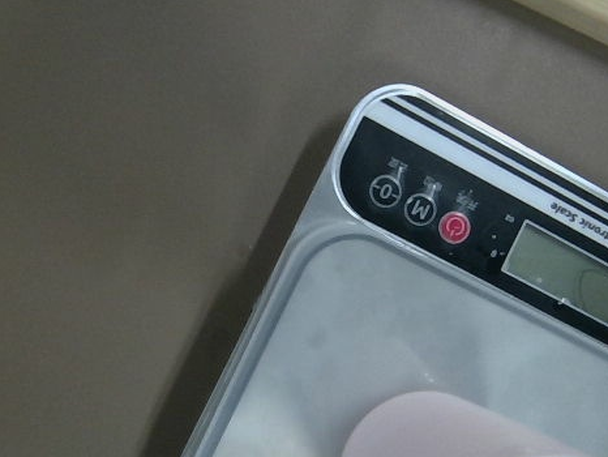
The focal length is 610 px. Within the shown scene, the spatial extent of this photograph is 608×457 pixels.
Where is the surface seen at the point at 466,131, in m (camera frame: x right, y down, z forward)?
(0.059, -0.035, 0.223)

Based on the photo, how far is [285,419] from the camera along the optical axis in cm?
20.1

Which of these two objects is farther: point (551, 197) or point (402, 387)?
point (551, 197)

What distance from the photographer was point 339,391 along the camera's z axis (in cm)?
20.4

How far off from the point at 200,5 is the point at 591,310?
0.615 ft

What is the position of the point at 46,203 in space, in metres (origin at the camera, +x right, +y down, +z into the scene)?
(-0.095, -0.009, 0.223)

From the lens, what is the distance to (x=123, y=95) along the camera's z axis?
8.87 inches

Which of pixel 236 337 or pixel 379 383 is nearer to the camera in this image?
pixel 379 383

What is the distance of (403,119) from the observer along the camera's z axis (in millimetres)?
219

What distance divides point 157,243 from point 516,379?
0.456 ft

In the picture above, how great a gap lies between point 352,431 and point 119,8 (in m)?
0.17

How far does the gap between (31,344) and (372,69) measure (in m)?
0.17

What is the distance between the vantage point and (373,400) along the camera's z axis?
0.674 feet

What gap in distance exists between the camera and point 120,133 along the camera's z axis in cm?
22.6

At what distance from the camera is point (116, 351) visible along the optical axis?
0.751 feet

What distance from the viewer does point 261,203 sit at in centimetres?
23.4

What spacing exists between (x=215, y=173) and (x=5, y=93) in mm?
81

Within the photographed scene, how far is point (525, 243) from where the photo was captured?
0.747 ft

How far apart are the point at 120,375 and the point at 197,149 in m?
0.09

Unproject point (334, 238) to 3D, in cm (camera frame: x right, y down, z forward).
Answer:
(1.0, 0.3, 20.3)

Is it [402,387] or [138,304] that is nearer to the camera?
[402,387]
